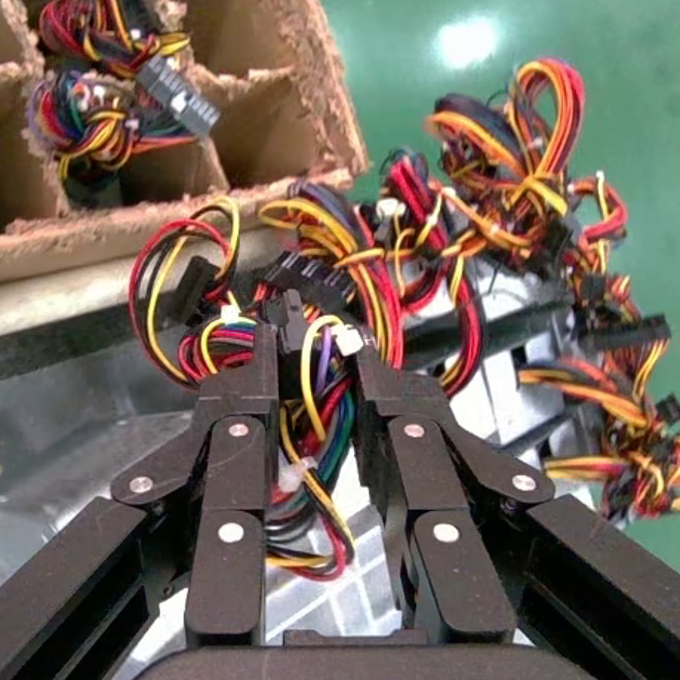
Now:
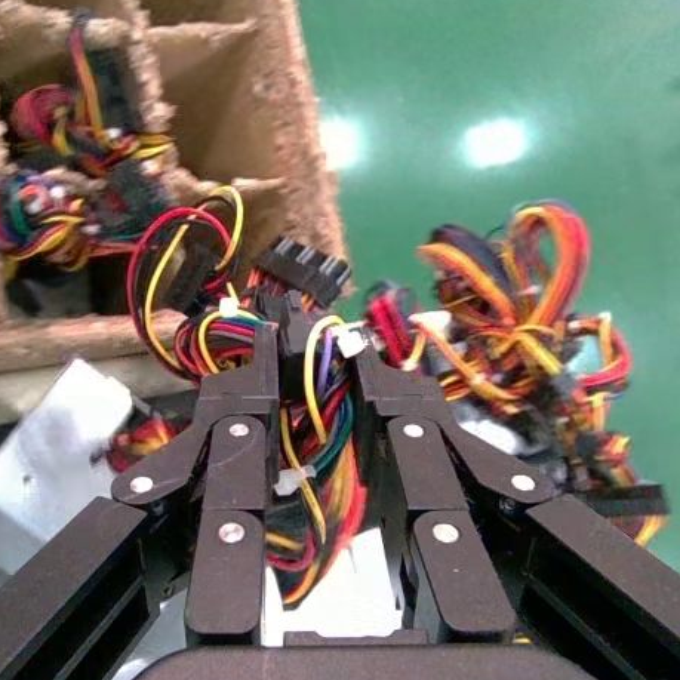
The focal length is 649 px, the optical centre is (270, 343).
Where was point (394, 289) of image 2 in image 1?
[410, 155]
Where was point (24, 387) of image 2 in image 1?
[91, 278]
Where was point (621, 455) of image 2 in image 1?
[624, 294]
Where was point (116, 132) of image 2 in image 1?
[138, 33]
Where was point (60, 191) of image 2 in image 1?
[100, 90]
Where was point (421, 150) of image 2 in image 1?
[397, 53]
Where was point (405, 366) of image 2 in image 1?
[429, 222]
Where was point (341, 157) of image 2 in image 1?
hidden
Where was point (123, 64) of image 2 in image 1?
out of view
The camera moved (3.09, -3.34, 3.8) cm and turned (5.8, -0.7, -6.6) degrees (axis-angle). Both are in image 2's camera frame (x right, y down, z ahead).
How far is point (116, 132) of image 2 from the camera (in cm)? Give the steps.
Match in image 1: (138, 33)
Lens distortion: small
Without the rotation = (138, 33) rotated by (-5.8, 0.7, 6.6) degrees = (183, 99)
Parallax in x = 183 − 116 = 67 px
Pixels from centre = 183 − 270 = -87 px
Depth = (focal length × move right − pixels from centre × move ahead) / parallax = (649 × 3.09 − (-87) × 3.8) / 67 = (2005.41 − (-330.6)) / 67 = 2336.01 / 67 = 34.9 cm
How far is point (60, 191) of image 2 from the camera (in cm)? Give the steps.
Match in image 1: (100, 90)
Lens distortion: small
Without the rotation = (100, 90) rotated by (-5.8, 0.7, 6.6) degrees = (139, 147)
Parallax in x = 139 − 60 = 79 px
Pixels from centre = 139 − 270 = -131 px
Depth = (focal length × move right − pixels from centre × move ahead) / parallax = (649 × 3.09 − (-131) × 3.8) / 79 = (2005.41 − (-497.8)) / 79 = 2503.21 / 79 = 31.7 cm
